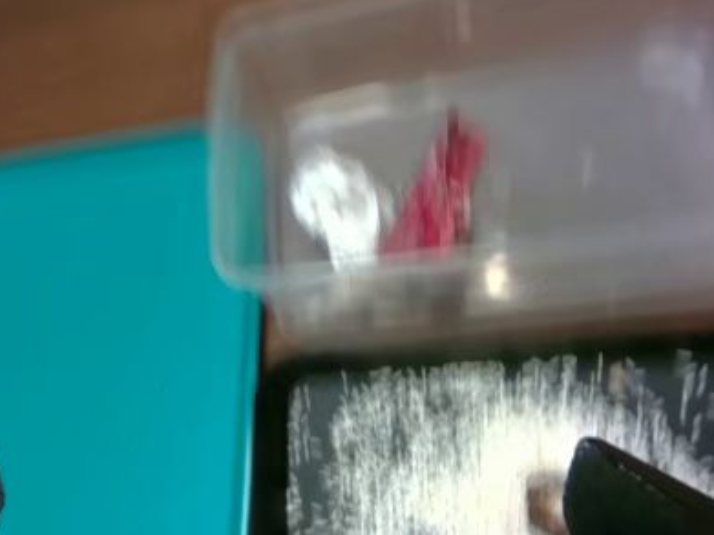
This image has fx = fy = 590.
Query: Could you check which is nearer to the camera, the spot at (x=523, y=252) or the spot at (x=707, y=356)?
(1) the spot at (x=707, y=356)
(2) the spot at (x=523, y=252)
Result: (2)
Query: Depth to the spot at (x=243, y=506), please.
(1) 6 inches
(2) 14 inches
(3) 3 inches
Result: (2)
Query: Give the 3D distance separating the spot at (x=35, y=495) and the spot at (x=243, y=506).
(1) 4 inches
(2) 6 inches
(3) 2 inches
(4) 10 inches
Result: (2)
Query: From the camera, how far is the spot at (x=550, y=274)?
(1) 36 inches
(2) 13 inches
(3) 22 inches
(4) 59 inches
Result: (2)
Query: I want to know how far the spot at (x=327, y=50) is from the camera.
(1) 29 inches
(2) 16 inches
(3) 54 inches
(4) 8 inches
Result: (2)
Query: Which is nearer to the camera, would you say: the spot at (x=110, y=141) or the spot at (x=35, y=495)?
(1) the spot at (x=110, y=141)
(2) the spot at (x=35, y=495)
Result: (2)
